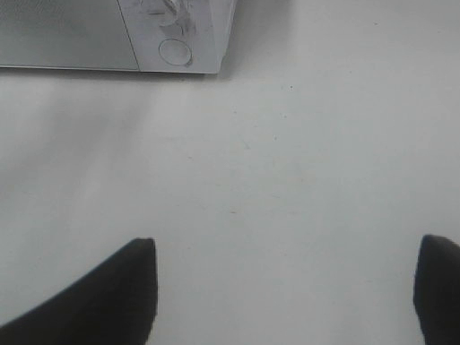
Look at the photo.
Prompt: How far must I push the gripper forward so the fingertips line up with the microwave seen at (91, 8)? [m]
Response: 0.385 m more.

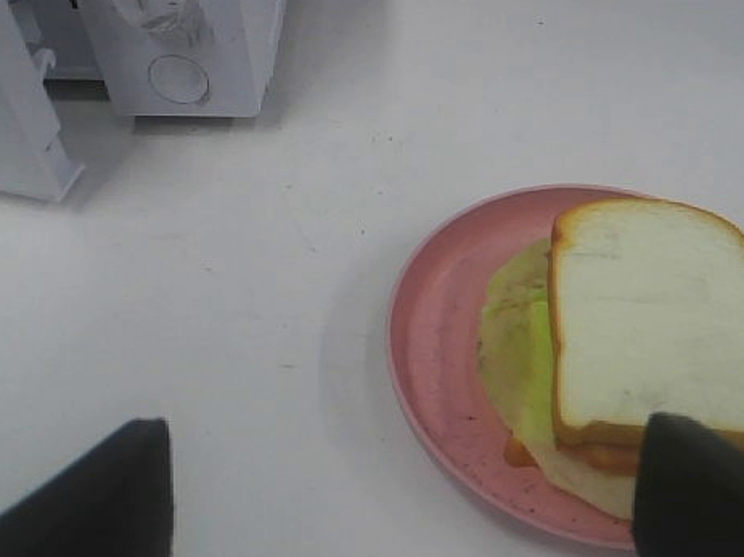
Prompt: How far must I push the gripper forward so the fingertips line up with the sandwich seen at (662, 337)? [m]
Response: 0.227 m more.

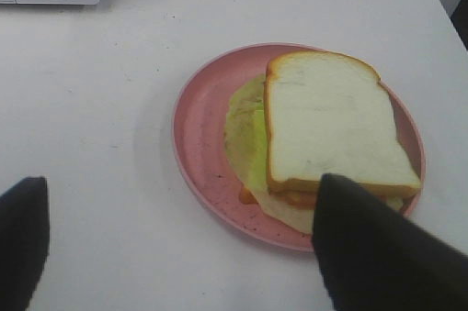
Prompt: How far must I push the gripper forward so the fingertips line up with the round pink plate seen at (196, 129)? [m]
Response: 0.280 m more.

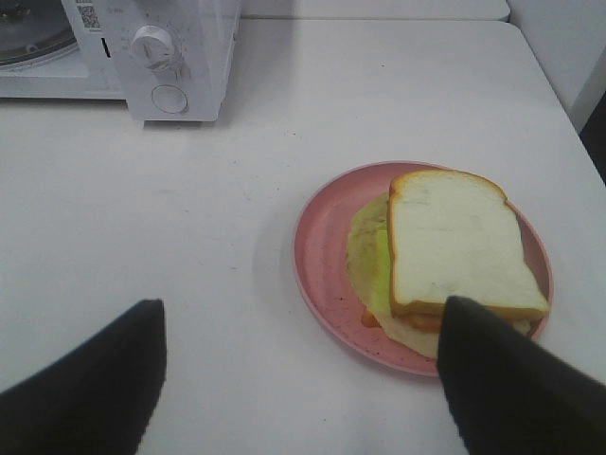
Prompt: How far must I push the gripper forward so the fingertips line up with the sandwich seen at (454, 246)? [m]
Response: 0.231 m more.

